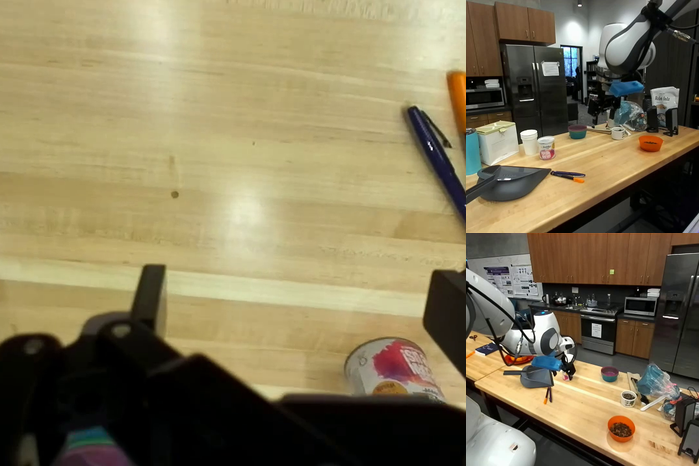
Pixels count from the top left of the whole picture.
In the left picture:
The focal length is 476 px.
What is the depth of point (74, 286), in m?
0.416
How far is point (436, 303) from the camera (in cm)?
15.4
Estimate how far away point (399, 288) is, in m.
0.405
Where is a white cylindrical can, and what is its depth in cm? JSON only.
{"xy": [389, 368], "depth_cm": 40.6}
